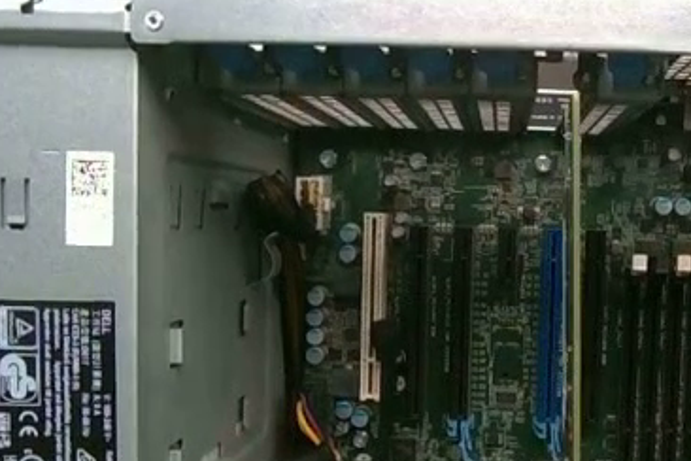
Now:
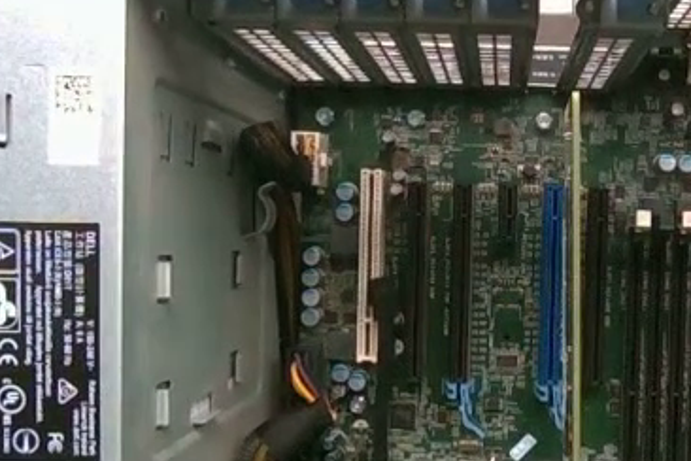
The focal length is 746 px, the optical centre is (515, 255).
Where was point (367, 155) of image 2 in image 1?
[369, 197]
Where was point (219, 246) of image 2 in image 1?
[227, 299]
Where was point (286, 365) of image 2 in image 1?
[291, 405]
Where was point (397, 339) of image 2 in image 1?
[399, 376]
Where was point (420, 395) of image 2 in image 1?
[421, 431]
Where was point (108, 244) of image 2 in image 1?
[123, 321]
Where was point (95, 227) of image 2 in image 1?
[110, 305]
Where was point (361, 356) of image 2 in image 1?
[364, 394]
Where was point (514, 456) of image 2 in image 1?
out of view
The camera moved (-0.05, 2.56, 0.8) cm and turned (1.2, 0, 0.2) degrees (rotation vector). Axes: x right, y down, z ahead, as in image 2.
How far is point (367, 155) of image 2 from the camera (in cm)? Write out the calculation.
In image 1: (369, 197)
Lens distortion: small
Without the rotation = (369, 197) rotated by (-1.2, 0, -0.2) degrees = (369, 213)
Shift in y = 213 - 155 = 58 px
Pixels from centre = 213 - 255 = -42 px
Depth = (focal length · move down - pixels from centre · move ahead) / shift = (746 · 2.56 - (-42) · 0.8) / 58 = (1909.76 - (-33.6)) / 58 = 1943.36 / 58 = 33.5 cm
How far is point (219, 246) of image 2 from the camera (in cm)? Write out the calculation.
In image 1: (227, 299)
Lens distortion: small
Without the rotation = (227, 299) rotated by (-1.2, 0, -0.2) degrees = (227, 316)
Shift in y = 316 - 246 = 70 px
Pixels from centre = 316 - 255 = 61 px
Depth = (focal length · move down - pixels from centre · move ahead) / shift = (746 · 2.56 - 61 · 0.8) / 70 = (1909.76 - 48.8) / 70 = 1860.96 / 70 = 26.6 cm
